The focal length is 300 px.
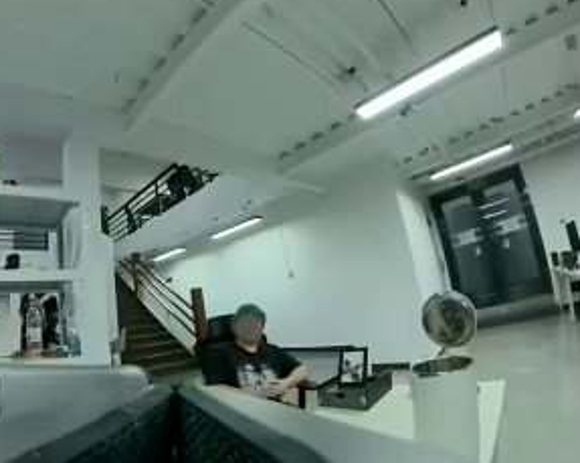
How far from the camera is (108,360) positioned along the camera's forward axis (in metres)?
1.56

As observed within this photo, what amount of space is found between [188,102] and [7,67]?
1.47m

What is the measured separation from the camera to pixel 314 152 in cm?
361.0

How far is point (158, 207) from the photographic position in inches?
233.46

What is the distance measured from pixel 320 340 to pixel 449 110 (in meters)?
3.60

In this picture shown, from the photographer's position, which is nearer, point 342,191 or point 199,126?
point 199,126

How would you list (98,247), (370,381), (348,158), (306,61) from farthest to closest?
1. (348,158)
2. (306,61)
3. (98,247)
4. (370,381)

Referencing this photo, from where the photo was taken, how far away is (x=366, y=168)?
4.59 metres

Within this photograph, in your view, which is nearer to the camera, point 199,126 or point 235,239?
point 199,126

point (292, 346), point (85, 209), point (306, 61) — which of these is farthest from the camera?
point (292, 346)

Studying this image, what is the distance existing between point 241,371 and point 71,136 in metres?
2.02

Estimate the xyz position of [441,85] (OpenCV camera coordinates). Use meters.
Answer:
(1.460, -1.307, 2.767)

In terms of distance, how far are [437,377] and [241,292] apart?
17.538ft

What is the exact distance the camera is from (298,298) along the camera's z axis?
5.06 metres

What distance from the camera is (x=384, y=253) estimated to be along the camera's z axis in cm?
436.1

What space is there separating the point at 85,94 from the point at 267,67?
1.45 meters

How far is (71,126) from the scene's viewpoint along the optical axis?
1.81 meters

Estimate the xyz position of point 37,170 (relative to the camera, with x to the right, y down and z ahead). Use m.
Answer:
(-3.777, -1.005, 3.563)

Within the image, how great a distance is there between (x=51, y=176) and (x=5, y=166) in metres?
0.77

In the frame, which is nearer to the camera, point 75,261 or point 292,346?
point 75,261

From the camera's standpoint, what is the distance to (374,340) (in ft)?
14.19

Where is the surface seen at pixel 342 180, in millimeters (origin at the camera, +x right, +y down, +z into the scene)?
(802, -753, 4778)

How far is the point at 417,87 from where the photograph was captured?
225.1cm
